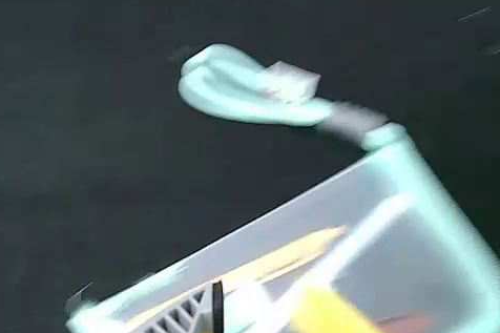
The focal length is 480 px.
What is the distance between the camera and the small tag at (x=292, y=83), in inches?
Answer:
11.8
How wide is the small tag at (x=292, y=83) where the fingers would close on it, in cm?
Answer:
3.3
